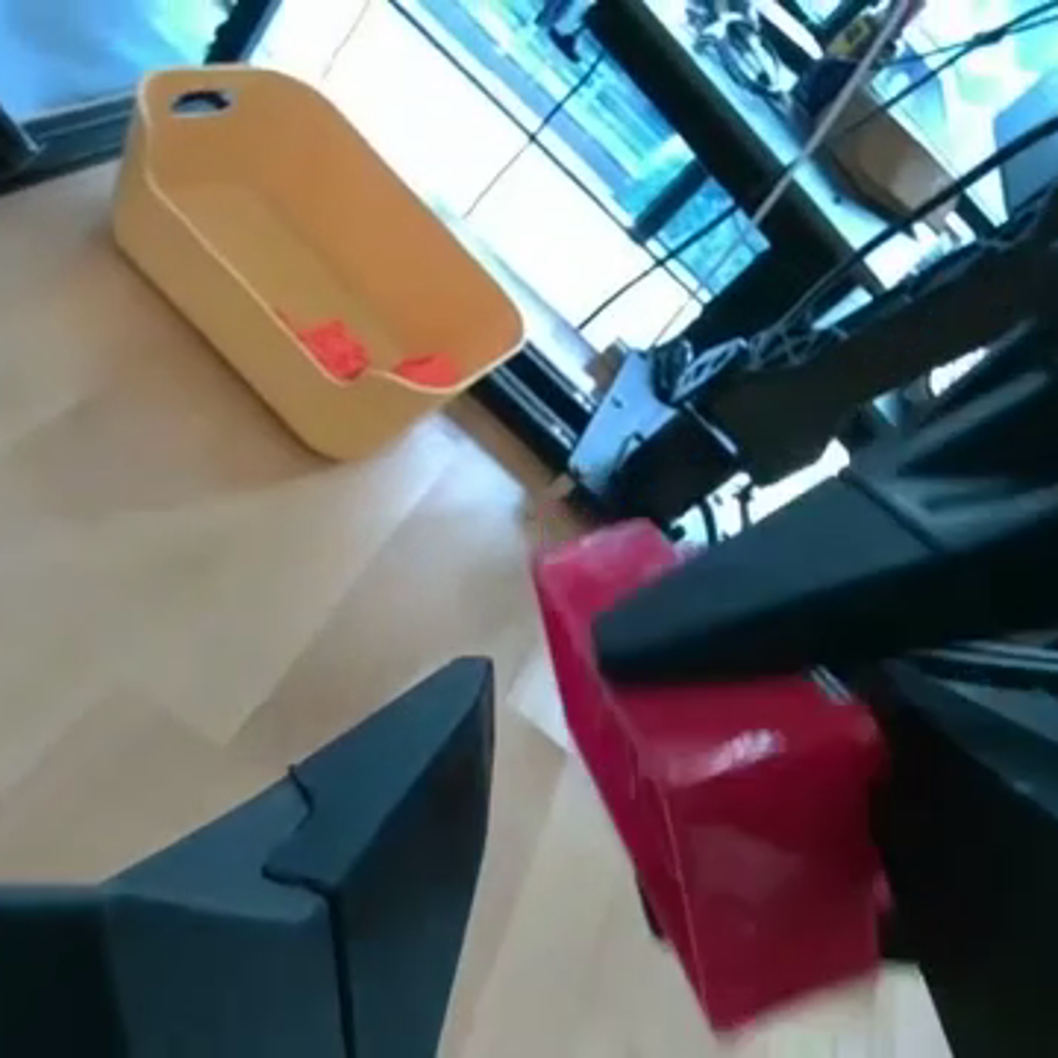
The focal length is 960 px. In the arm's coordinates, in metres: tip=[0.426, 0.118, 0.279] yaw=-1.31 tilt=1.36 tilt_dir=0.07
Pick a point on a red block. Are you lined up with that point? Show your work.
Red block: at (715, 780)
Where the gripper would land if lowered straight down: (663, 704)
Gap right in the image ≈ -0.004 m
Gap up in the image ≈ -0.018 m
Image right, in the arm's axes = (cos(yaw), sin(yaw)) = (cos(-1.31), sin(-1.31)) = (0.258, -0.966)
Image up, in the arm's axes = (-sin(yaw), cos(yaw)) = (0.966, 0.258)
Move = gap right × image right + gap up × image up = -0.004 × (0.258, -0.966) + (-0.018) × (0.966, 0.258) = (-0.018, -0.001) m
New position = tip + move = (0.426, 0.118) + (-0.018, -0.001) = (0.408, 0.117) m
Distance to move = √((-0.018)² + (-0.001)²) = 0.018 m
Lined up (within 0.02 m)? 0.018 < 0.02, so yes
